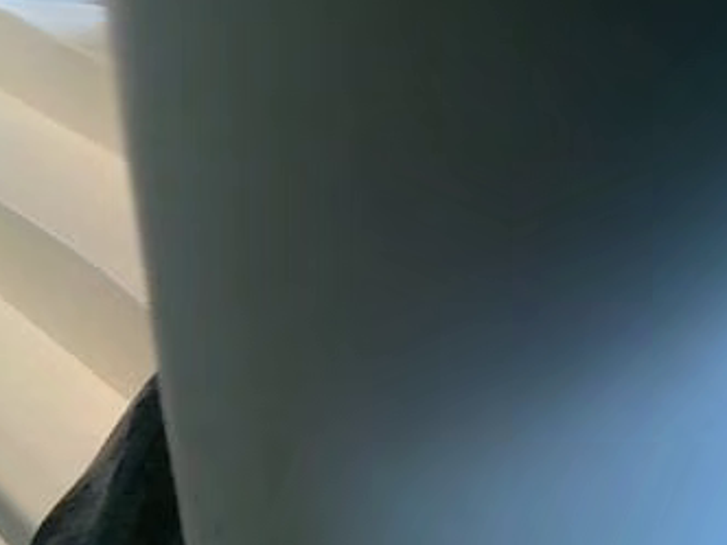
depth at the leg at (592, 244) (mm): 47
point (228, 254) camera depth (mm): 54
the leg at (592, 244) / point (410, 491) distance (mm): 19
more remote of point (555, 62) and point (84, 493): point (84, 493)
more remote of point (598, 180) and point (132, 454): point (132, 454)
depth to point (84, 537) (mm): 64
